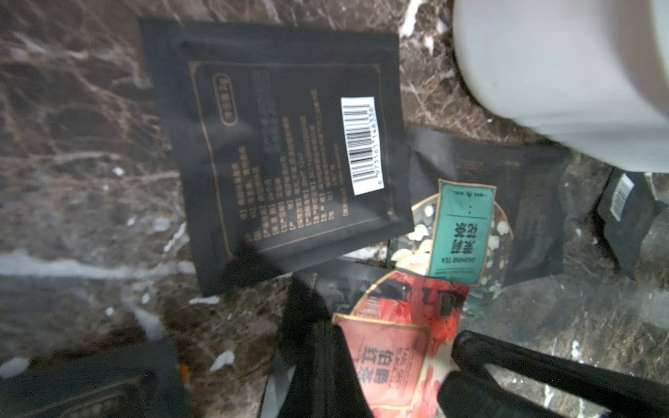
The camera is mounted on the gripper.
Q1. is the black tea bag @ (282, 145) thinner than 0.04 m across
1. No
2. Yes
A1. 1.

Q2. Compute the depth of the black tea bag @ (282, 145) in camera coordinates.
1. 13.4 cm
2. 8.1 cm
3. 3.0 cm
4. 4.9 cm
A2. 2.

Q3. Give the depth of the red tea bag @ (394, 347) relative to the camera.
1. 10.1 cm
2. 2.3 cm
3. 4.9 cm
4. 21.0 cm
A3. 1.

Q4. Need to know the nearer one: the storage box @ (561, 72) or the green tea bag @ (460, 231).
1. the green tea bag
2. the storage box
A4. 2.

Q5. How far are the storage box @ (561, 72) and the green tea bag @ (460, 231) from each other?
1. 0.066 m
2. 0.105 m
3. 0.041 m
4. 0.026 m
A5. 1.

